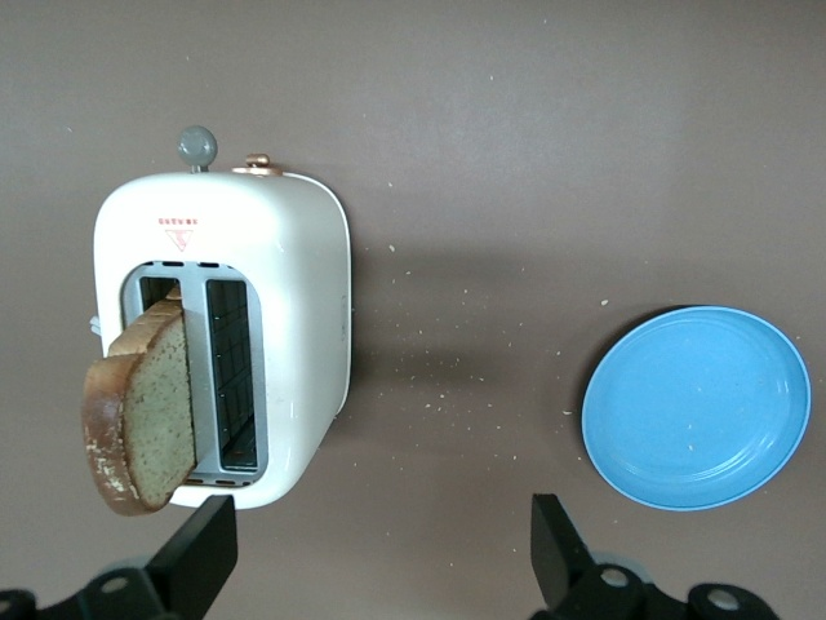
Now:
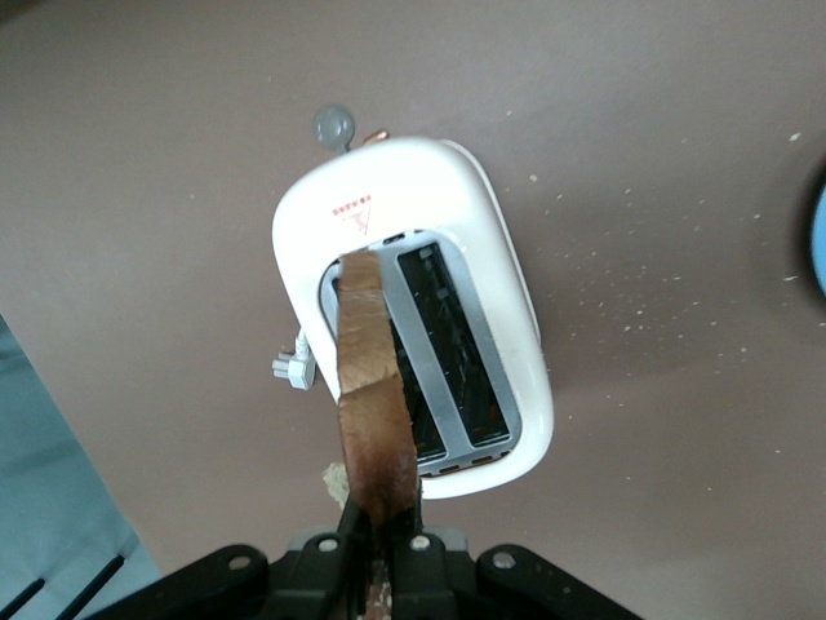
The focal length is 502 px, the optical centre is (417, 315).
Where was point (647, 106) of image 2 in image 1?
[503, 229]
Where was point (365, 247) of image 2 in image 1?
[180, 262]
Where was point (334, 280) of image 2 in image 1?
[143, 278]
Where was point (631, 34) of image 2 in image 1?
[510, 165]
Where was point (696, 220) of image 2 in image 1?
[511, 337]
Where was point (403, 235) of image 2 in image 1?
[217, 265]
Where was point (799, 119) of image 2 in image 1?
[611, 290]
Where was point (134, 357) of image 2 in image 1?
out of view
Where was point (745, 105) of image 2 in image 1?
[577, 261]
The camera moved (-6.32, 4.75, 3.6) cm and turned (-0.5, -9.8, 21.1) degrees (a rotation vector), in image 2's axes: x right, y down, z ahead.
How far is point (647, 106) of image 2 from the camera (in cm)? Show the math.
Match in image 1: (503, 229)
Lens distortion: small
With the camera's turn undone = (503, 229) rotated by (0.5, 9.8, -21.1) degrees = (553, 179)
Disparity in x = 553 − 647 = -94 px
Pixels from centre = 553 − 417 = 136 px
Depth = (focal length × move right − pixels from centre × move ahead) ÷ disparity = (502 × (-6.32) − 136 × 3.6) ÷ (-94) = (-3172.64 − 489.6) ÷ (-94) = -3662.24 ÷ (-94) = 39.0 cm
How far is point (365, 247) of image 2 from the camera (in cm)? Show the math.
Match in image 1: (180, 262)
Lens distortion: small
With the camera's turn undone = (180, 262) rotated by (0.5, 9.8, -21.1) degrees = (273, 329)
Disparity in x = 273 − 365 = -92 px
Pixels from centre = 273 − 417 = -144 px
Depth = (focal length × move right − pixels from centre × move ahead) ÷ disparity = (502 × (-6.32) − (-144) × 3.6) ÷ (-92) = (-3172.64 − (-518.4)) ÷ (-92) = -2654.24 ÷ (-92) = 28.9 cm
